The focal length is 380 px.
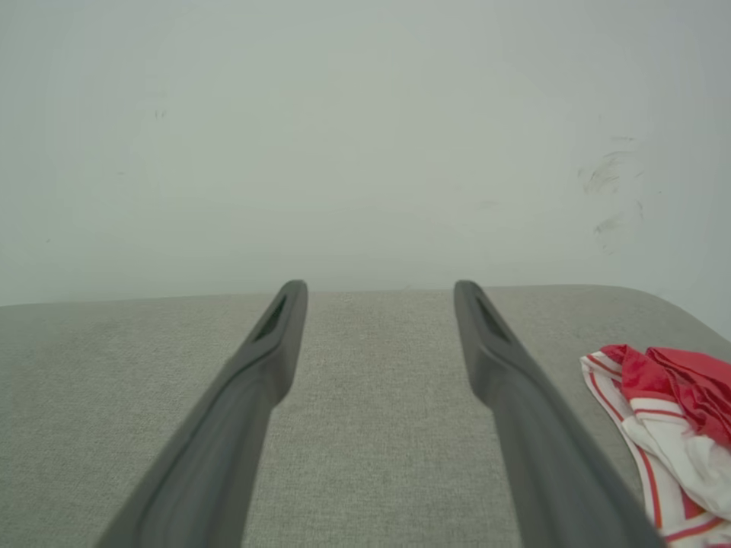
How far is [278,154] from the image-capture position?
24.59 inches

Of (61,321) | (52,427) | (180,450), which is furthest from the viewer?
(61,321)

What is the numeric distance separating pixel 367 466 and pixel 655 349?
0.256m

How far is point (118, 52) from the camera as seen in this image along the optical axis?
0.591 m

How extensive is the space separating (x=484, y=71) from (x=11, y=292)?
3.430 ft

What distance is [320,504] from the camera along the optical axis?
22.8 centimetres

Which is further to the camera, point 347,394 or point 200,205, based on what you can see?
point 200,205

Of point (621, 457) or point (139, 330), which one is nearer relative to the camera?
point (621, 457)

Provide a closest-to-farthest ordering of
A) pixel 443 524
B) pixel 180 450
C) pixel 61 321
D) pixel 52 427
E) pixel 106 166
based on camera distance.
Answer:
pixel 180 450 < pixel 443 524 < pixel 52 427 < pixel 61 321 < pixel 106 166

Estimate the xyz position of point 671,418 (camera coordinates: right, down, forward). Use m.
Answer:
(0.207, 0.098, 0.241)

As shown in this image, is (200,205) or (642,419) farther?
(200,205)

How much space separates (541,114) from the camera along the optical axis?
0.567m

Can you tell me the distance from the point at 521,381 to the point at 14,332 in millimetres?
643

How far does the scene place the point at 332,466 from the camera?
0.251m

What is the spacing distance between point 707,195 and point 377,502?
72.8 cm

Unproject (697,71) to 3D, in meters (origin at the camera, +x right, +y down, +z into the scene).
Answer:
(0.503, -0.308, 0.526)

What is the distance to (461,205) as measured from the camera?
2.062 feet

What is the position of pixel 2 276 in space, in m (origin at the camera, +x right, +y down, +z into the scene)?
(-0.778, 0.006, 0.787)

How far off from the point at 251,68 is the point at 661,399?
2.147ft

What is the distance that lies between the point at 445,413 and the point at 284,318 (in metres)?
0.230

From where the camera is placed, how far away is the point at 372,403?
0.984 feet

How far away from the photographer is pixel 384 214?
64.5 centimetres

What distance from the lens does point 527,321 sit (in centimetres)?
40.1
